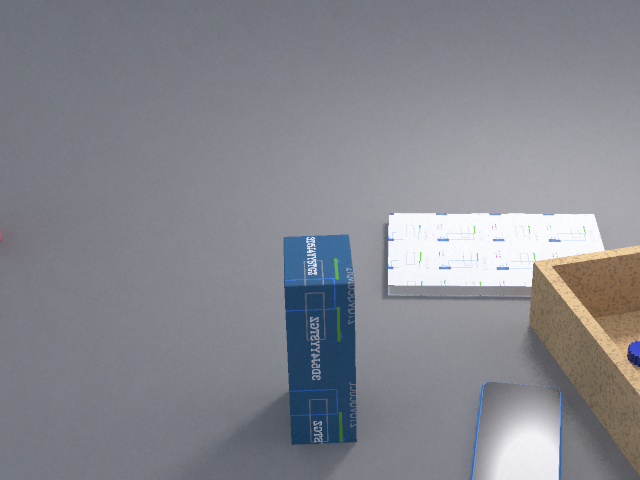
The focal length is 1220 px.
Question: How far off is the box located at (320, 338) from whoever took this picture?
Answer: 105 centimetres

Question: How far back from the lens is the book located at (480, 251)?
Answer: 138 centimetres

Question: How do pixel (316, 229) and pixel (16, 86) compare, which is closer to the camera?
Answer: pixel (316, 229)

